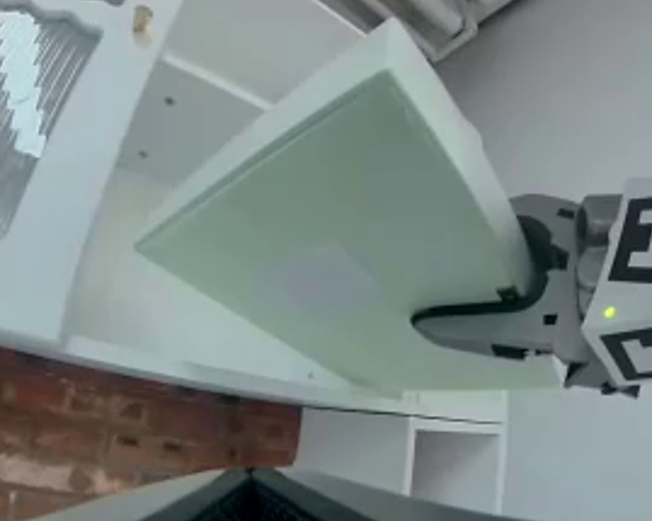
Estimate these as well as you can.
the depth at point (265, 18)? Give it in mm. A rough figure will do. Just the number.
606
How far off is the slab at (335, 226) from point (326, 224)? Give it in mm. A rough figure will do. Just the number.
6
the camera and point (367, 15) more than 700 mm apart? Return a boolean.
true
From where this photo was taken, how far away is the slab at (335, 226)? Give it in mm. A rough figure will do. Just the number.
207
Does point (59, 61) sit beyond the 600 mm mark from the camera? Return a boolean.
false
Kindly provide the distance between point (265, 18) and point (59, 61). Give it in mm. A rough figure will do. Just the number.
451
